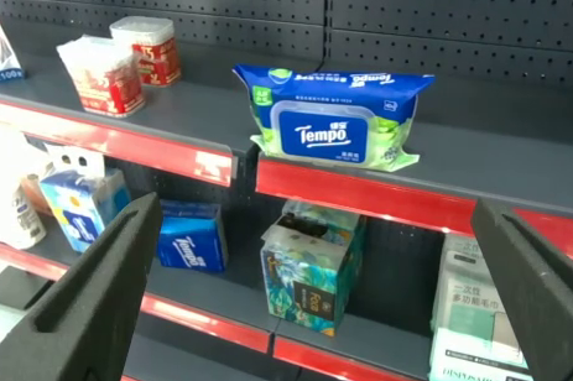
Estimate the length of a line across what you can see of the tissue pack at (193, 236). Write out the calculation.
Physical size ≈ 13.1 cm
Edge pixels: (191, 267), (196, 203)
Size in pixels = sqrt((196 - 191)^2 + (267 - 203)^2) = 64 px
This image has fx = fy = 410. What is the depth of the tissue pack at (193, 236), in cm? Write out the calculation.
Depth = focal length * physical size / size in pixels = 410 * 13.1 / 64 = 83.9 cm
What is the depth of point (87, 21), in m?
0.783
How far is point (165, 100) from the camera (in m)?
0.568
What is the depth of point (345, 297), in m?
0.731
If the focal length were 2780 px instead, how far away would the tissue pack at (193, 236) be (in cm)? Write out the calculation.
Depth = focal length * physical size / size in pixels = 2780 * 13.1 / 64 = 569.0 cm
